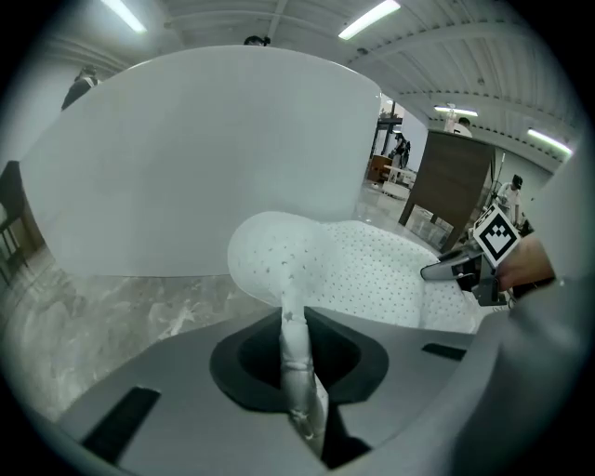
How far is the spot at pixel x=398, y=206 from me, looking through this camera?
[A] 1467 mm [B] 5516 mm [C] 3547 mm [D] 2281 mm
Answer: A
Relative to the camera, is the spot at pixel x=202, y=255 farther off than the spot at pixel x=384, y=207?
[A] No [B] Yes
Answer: A
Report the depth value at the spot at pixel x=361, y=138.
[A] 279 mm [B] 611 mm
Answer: A
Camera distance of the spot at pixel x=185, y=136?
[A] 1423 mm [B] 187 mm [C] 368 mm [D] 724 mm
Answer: B
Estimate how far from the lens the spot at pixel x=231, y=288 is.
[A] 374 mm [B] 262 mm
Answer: A
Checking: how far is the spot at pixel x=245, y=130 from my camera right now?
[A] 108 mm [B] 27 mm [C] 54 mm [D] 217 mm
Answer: D
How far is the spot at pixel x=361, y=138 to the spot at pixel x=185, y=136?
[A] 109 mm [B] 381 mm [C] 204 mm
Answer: B
